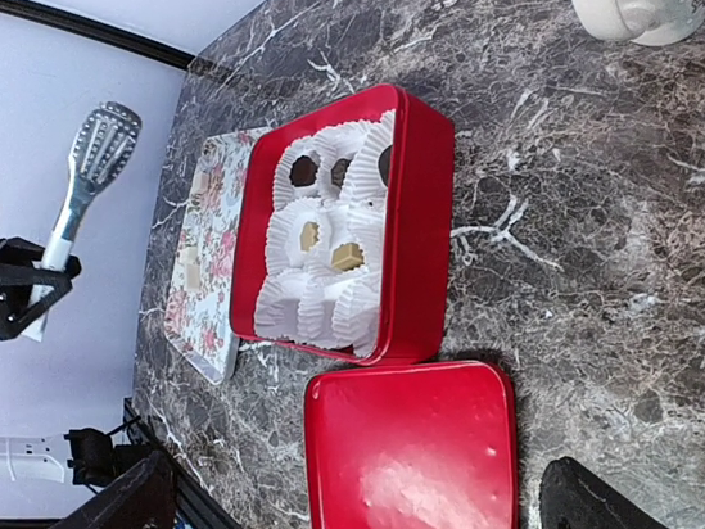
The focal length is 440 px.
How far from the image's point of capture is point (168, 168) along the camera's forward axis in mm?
758

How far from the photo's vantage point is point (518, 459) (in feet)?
0.750

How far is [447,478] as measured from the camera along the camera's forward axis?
25.7cm

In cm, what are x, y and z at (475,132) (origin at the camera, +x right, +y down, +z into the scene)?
(8.5, -9.0, 28.6)

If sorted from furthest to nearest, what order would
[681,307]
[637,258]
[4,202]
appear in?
[4,202] → [637,258] → [681,307]

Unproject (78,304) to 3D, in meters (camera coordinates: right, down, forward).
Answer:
(-0.517, 0.076, 0.720)

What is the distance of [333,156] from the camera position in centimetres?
37.0

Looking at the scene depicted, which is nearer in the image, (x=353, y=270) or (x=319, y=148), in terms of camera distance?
(x=353, y=270)

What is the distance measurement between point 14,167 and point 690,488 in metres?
0.961

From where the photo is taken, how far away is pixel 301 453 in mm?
370

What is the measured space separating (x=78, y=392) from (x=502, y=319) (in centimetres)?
80.2

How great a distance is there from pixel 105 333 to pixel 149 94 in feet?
1.588

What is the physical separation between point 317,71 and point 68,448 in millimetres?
612

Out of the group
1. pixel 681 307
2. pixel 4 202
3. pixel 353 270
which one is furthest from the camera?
pixel 4 202

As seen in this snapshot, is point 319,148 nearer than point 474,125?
No

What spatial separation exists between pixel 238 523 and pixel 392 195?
0.407 metres

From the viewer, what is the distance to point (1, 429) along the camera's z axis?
1.995 ft

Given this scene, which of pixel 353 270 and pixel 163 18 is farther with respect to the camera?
pixel 163 18

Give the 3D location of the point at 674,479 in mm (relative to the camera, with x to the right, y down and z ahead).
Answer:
(162, 108, 161)

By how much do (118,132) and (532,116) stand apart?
28.7 centimetres

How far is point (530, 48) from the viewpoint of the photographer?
0.259m

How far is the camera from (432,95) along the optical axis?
1.049 ft

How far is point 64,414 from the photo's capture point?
0.693m
